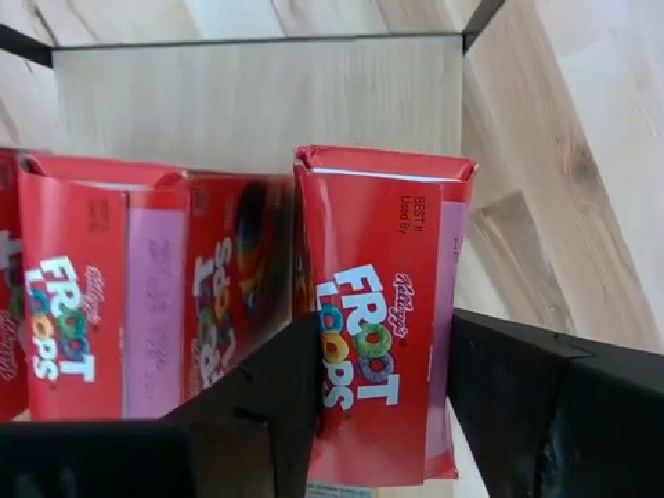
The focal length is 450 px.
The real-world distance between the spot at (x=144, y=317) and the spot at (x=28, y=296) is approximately 0.027 metres.
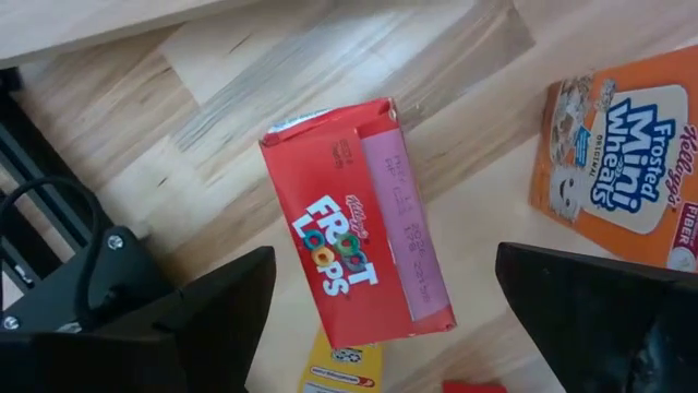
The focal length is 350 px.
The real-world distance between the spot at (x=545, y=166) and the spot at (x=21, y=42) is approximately 0.286 metres.
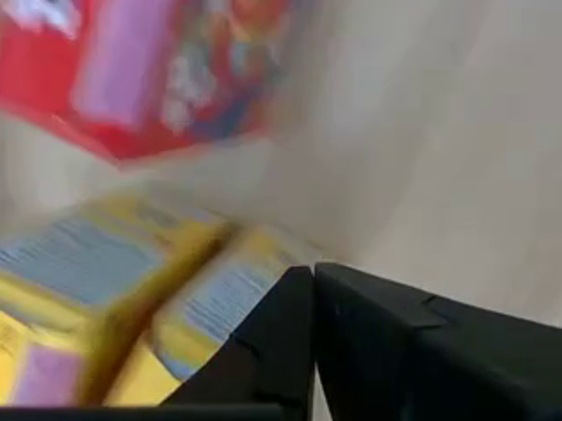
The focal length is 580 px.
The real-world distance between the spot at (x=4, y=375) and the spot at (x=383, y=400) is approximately 0.102 metres.
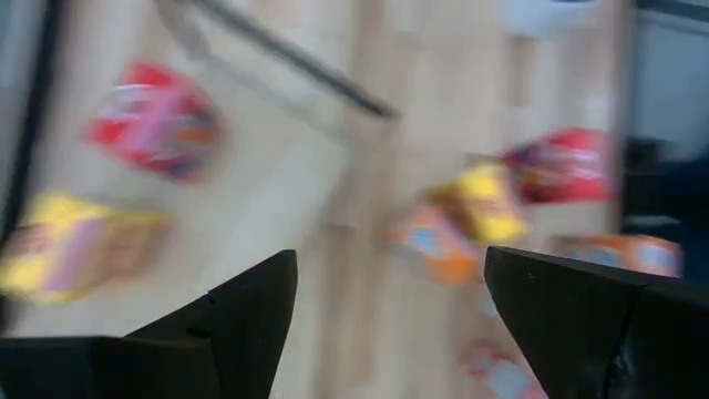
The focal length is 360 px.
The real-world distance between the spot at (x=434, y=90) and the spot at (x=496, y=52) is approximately 0.112 metres.
